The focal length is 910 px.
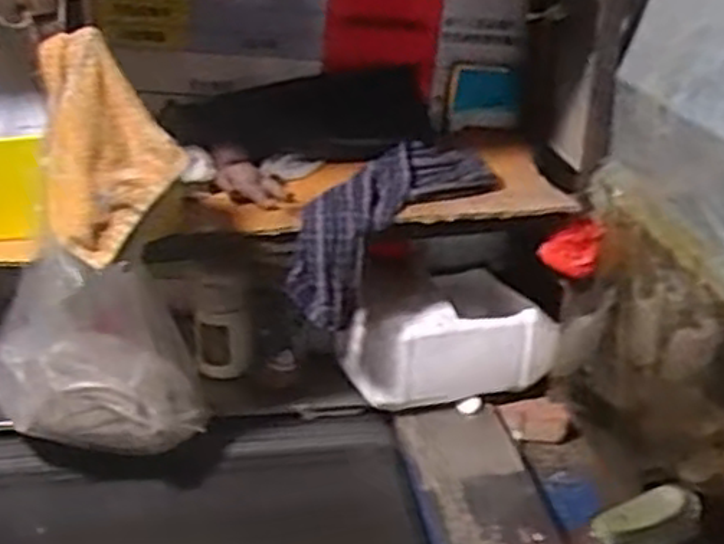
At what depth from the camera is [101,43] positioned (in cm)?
81.2

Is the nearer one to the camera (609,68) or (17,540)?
(17,540)

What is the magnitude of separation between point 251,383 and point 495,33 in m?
0.560

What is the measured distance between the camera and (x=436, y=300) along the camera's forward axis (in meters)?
1.156

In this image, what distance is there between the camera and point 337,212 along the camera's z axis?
1.018m

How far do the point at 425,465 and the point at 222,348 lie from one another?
0.316 m

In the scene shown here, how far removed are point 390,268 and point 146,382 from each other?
0.462 metres

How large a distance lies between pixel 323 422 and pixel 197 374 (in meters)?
0.184

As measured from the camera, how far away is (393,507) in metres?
0.998

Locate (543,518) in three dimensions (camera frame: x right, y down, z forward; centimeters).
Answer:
(19.4, 26.4, 97.7)

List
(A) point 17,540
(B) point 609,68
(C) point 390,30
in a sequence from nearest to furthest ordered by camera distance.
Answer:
(A) point 17,540 < (B) point 609,68 < (C) point 390,30

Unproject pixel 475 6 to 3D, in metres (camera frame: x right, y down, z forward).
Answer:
(0.146, -0.341, 1.169)

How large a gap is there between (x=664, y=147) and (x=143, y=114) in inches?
20.58

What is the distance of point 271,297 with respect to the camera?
3.965ft

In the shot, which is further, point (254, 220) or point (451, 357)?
point (451, 357)

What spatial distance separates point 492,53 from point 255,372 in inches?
20.72

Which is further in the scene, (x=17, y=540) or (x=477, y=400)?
(x=477, y=400)

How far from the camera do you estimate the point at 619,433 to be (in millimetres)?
1104

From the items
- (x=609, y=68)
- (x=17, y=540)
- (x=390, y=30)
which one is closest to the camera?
(x=17, y=540)

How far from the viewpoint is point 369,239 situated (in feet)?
3.310

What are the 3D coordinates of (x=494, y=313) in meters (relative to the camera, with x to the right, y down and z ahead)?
(0.168, 0.052, 1.159)

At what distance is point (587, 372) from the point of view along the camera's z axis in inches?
45.69

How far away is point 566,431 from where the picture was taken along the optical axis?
3.928ft
